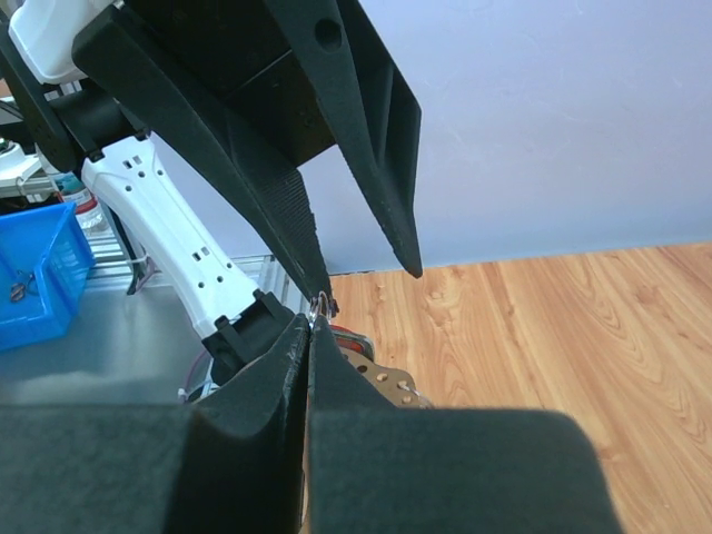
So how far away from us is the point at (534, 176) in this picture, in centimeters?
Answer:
About 71.5 centimeters.
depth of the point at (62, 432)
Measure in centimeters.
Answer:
About 3.1 centimeters.
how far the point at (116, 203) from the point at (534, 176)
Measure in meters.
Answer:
About 0.566 meters.
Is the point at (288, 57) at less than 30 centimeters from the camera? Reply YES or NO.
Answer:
YES.
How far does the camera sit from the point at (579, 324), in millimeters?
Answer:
About 603 millimeters.
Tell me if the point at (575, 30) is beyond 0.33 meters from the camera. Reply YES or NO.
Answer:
YES.
